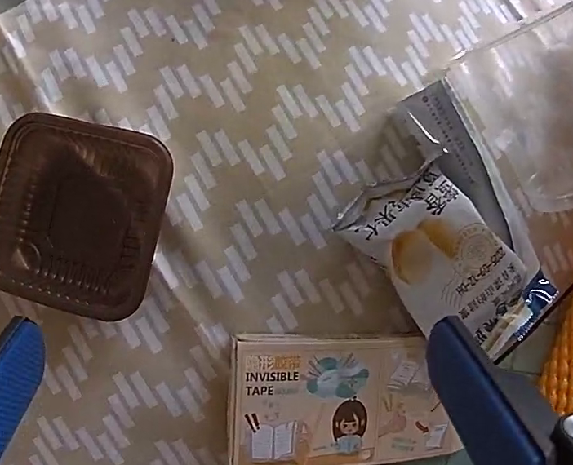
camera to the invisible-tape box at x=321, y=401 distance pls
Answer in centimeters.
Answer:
19.7 cm
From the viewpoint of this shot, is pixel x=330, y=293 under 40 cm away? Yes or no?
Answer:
yes
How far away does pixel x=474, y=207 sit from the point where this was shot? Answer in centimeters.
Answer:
19.6 cm
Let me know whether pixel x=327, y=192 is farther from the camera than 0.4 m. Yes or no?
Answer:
no
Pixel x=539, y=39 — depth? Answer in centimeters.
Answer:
25.1 cm
